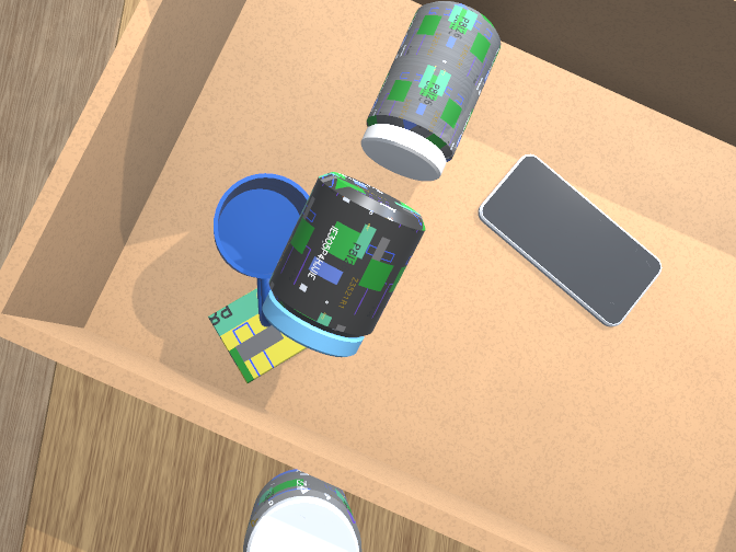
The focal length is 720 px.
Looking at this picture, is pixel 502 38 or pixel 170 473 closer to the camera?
pixel 170 473

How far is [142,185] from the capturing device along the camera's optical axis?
0.566 m

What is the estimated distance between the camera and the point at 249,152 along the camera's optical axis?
1.994ft

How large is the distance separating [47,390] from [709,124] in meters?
1.218

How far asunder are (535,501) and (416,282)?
0.204 m

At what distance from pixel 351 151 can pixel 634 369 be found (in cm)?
30.3

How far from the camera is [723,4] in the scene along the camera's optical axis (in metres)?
0.491

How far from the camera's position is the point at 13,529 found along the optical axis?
1.326 meters

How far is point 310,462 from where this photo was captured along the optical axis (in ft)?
1.375

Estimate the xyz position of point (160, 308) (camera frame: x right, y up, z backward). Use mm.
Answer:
(-170, -26, -584)

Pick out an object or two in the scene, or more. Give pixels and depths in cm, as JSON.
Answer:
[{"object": "mug", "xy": [257, 227], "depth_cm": 57.6}, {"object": "jar", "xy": [430, 90], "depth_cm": 55.1}, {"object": "phone", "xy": [570, 240], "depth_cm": 61.8}]

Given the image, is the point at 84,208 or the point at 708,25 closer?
the point at 84,208

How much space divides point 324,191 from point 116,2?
1249mm

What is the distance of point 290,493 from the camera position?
47.9cm

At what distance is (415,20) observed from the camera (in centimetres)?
58.1

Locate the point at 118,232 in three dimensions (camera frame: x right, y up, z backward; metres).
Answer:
(-0.195, 0.034, -0.558)

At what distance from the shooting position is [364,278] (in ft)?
1.458

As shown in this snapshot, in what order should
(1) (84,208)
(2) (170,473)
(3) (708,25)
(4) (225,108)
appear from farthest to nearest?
(4) (225,108) > (2) (170,473) > (3) (708,25) > (1) (84,208)
